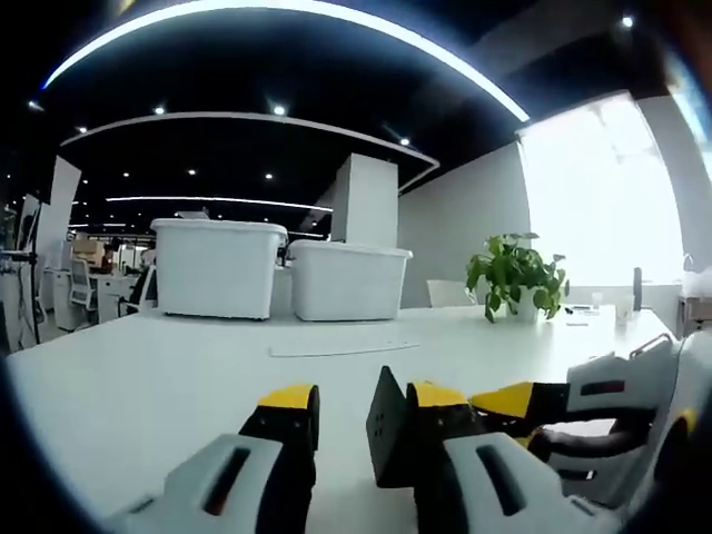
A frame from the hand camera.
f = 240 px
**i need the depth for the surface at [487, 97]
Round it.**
roughly 179 cm

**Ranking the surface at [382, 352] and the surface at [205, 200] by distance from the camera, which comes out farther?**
the surface at [205, 200]

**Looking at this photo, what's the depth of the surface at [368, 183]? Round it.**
roughly 302 cm

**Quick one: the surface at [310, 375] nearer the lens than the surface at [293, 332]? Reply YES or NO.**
YES

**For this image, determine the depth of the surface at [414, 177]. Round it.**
roughly 379 cm

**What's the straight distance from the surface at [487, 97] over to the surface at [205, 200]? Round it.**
roughly 557 cm

